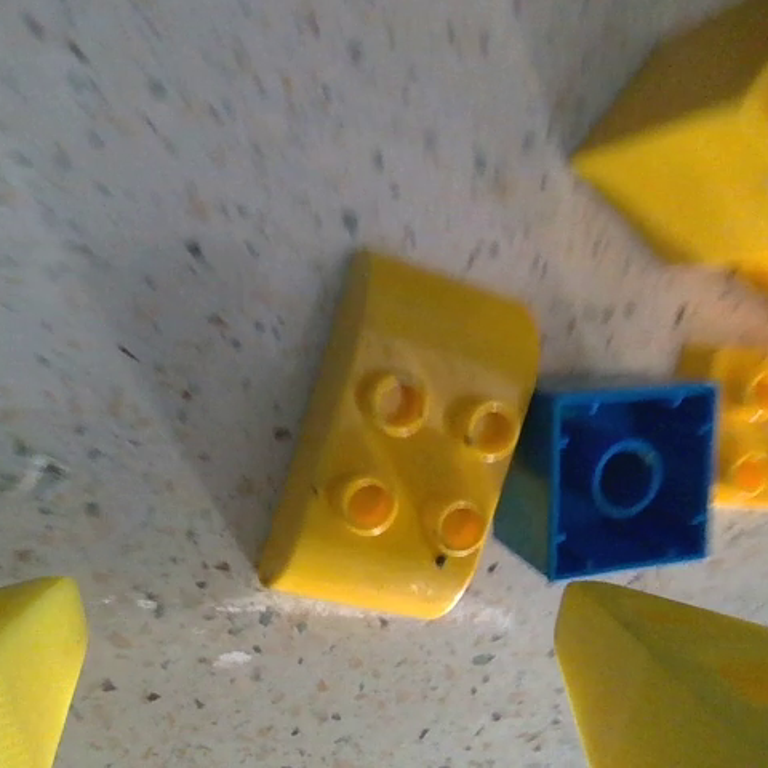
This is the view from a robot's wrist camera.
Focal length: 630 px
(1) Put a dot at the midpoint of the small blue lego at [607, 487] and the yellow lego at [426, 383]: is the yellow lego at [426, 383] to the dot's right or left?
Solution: left
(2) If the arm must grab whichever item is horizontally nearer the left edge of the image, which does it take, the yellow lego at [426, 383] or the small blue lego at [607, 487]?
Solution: the yellow lego
